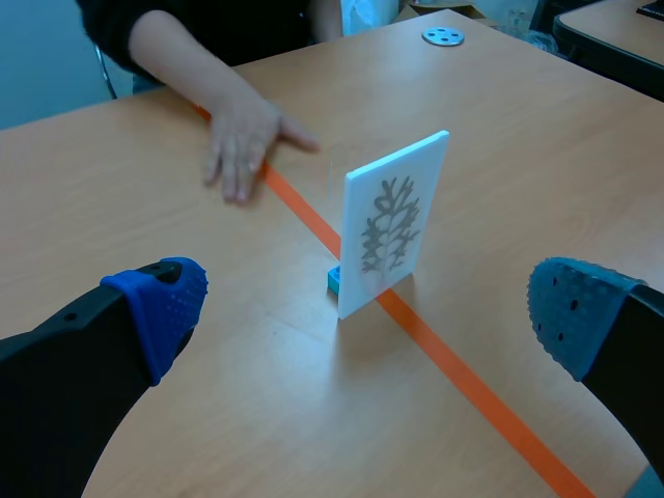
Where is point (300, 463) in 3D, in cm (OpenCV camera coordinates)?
(-2.4, 14.1, 27.9)

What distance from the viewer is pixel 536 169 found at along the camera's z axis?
1.640 ft

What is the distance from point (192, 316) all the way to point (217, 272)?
0.282 meters

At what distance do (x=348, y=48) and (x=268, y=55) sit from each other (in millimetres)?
161

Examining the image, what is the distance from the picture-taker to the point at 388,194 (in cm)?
28.0

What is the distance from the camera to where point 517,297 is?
37.5cm

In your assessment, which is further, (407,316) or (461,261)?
(461,261)

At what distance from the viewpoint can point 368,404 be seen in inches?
12.08

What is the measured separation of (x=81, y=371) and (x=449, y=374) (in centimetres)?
29.5

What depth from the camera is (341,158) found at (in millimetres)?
497

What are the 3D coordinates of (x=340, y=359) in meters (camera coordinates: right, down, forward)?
(0.004, 0.082, 0.329)

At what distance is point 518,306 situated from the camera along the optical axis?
36.8cm

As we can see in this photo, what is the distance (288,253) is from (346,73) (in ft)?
1.229

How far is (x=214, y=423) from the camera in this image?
29.4 cm

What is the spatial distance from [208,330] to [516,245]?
1.020 ft

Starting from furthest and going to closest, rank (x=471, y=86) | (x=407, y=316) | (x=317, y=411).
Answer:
(x=471, y=86) > (x=407, y=316) > (x=317, y=411)

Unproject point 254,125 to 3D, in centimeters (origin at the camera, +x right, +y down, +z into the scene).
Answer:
(-9.5, -15.6, 47.7)

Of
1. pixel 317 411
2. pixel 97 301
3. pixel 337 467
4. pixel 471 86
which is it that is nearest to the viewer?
pixel 97 301

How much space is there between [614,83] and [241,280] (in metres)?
0.675

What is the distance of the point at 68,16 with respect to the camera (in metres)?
0.821

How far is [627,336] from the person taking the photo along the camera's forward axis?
8.2 cm

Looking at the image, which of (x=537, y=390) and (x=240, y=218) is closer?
(x=537, y=390)
